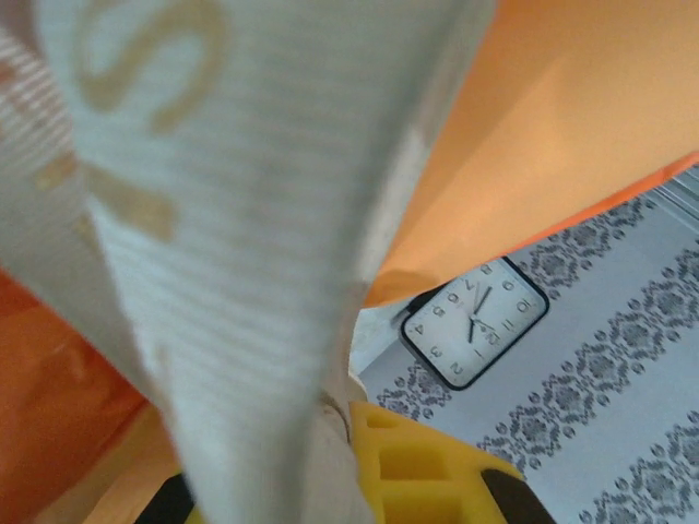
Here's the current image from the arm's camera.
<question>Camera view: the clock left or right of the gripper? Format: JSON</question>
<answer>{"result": "right"}</answer>
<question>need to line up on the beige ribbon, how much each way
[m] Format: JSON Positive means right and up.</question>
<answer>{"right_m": -0.014, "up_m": 0.051}</answer>
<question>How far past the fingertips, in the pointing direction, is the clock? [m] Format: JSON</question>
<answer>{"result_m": 0.317}</answer>
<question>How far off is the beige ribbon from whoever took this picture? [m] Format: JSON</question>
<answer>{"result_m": 0.047}</answer>
